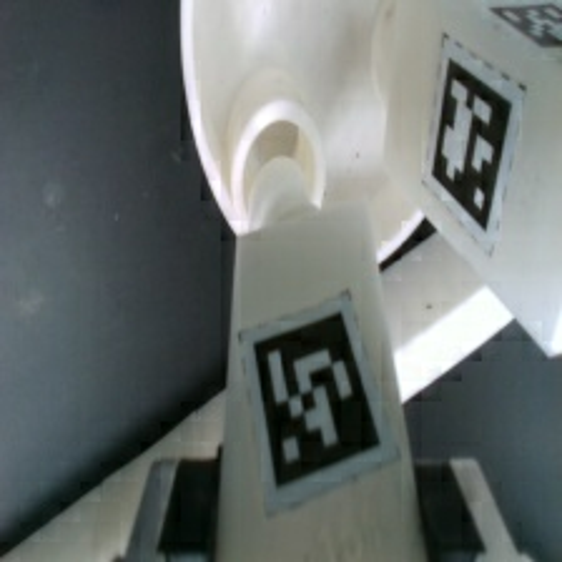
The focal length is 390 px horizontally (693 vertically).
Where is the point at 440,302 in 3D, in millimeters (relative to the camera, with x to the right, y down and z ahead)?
(68, 6, 174)

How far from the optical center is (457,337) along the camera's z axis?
0.177 m

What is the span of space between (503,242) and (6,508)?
21.9cm

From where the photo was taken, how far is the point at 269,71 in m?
0.139

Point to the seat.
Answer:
(314,56)

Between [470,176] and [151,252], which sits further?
[151,252]

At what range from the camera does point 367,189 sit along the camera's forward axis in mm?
162

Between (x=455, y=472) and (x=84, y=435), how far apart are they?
0.550 feet

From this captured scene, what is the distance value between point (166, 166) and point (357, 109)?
7.5 cm

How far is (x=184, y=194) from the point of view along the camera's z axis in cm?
15.9

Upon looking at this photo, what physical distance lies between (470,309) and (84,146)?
0.525 ft

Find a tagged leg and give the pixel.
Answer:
[307,377]

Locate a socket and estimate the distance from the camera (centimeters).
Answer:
[314, 159], 13.5 centimeters

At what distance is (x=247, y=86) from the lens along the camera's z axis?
137 mm

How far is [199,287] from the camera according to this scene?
0.174 meters

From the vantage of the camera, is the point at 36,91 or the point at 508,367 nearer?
the point at 36,91

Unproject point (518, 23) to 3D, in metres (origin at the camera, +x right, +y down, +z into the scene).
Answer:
(0.057, -0.035, 0.098)

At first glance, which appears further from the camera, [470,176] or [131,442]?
[131,442]

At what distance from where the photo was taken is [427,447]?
24.6 cm

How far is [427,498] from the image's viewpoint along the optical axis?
0.075 m
